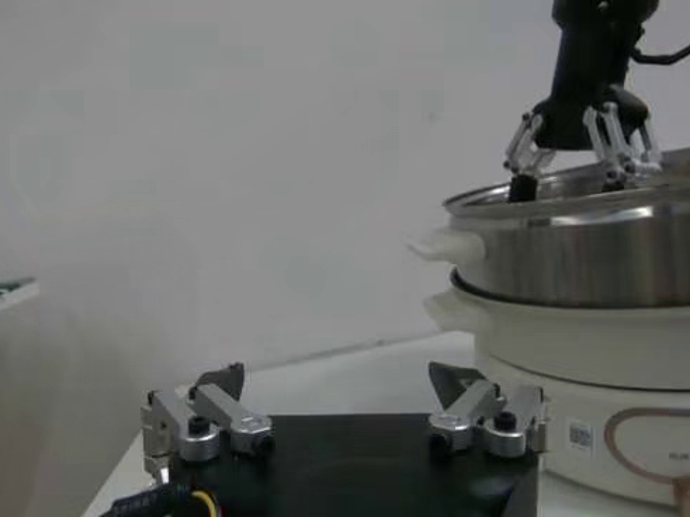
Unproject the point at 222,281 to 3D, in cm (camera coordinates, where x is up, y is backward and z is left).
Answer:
(-3.6, -69.7, 18.9)

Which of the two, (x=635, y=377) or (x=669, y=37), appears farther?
(x=669, y=37)

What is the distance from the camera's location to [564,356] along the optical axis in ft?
1.10

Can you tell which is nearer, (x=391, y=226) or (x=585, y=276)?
(x=585, y=276)

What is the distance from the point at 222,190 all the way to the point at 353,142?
205mm

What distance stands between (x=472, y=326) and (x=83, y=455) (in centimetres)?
69.2

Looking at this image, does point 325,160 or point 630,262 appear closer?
point 630,262

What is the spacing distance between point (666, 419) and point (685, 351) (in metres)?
0.05

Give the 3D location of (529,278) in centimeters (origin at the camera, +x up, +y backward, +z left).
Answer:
(-1.5, -33.8, -13.0)

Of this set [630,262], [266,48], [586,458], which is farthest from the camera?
[266,48]

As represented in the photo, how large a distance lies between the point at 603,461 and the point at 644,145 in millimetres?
223

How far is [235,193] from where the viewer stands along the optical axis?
0.68 meters

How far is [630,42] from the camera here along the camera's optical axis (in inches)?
13.62

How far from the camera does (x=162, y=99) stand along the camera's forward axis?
65.5 cm

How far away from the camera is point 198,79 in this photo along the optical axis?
0.65m

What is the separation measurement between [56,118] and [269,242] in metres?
0.36

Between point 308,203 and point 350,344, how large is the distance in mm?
228

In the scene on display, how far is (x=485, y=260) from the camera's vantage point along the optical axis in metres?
0.37

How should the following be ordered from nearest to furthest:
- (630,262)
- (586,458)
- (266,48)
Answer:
(630,262) → (586,458) → (266,48)

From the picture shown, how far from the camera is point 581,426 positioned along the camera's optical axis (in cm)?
33.3

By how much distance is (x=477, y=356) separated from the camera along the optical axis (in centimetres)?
43.2

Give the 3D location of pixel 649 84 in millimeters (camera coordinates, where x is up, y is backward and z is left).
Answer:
(248, -688, -434)

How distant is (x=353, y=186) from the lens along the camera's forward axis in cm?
68.7
